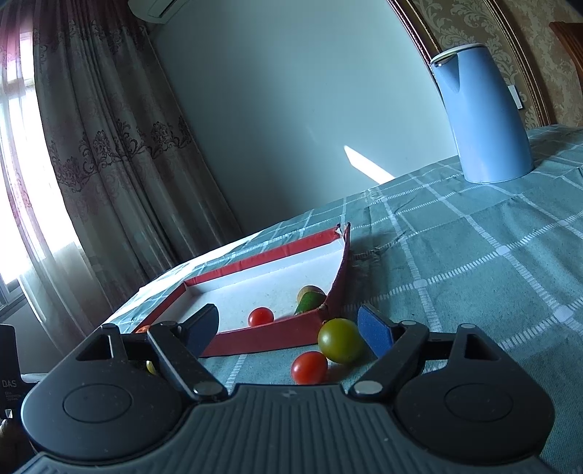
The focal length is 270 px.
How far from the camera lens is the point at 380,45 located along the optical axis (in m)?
0.823

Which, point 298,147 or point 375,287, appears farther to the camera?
point 298,147

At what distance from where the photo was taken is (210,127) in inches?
53.45

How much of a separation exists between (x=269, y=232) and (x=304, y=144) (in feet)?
2.111

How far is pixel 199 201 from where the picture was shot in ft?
4.559

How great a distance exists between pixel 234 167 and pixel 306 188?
1.394 feet

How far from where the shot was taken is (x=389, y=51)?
2.692 ft

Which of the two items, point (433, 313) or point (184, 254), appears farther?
point (184, 254)

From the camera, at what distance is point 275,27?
96.8cm

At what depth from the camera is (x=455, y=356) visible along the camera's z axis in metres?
0.063

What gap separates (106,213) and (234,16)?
1136mm

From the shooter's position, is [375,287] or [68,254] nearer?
[375,287]

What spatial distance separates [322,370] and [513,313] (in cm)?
14.4

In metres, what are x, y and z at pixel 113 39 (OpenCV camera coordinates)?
(-1.043, -1.212, 1.019)

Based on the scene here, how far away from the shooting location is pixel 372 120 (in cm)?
99.5

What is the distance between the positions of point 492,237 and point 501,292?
0.093 m

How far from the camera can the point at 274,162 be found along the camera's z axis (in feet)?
4.224

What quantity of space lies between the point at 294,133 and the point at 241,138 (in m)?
0.298

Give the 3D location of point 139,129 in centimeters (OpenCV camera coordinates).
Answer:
(-72.3, -54.6, 109.4)

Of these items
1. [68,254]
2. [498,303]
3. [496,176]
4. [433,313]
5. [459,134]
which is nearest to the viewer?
[498,303]

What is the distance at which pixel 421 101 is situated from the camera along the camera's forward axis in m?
0.860

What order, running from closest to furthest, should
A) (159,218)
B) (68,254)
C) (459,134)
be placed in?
(459,134)
(68,254)
(159,218)

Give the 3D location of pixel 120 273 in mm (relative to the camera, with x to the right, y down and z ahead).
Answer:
(-733, 133, 1020)
